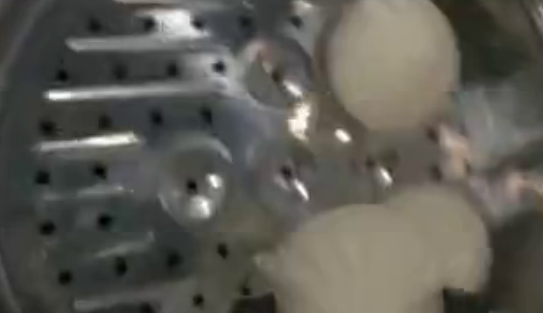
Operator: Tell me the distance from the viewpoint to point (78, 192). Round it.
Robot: ~28 centimeters
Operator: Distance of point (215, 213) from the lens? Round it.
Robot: ~30 centimeters
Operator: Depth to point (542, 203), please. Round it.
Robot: ~31 centimeters
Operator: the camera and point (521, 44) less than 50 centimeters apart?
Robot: yep
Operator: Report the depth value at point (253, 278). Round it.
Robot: ~31 centimeters
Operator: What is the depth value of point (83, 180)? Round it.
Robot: ~28 centimeters
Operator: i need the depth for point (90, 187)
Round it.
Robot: ~28 centimeters
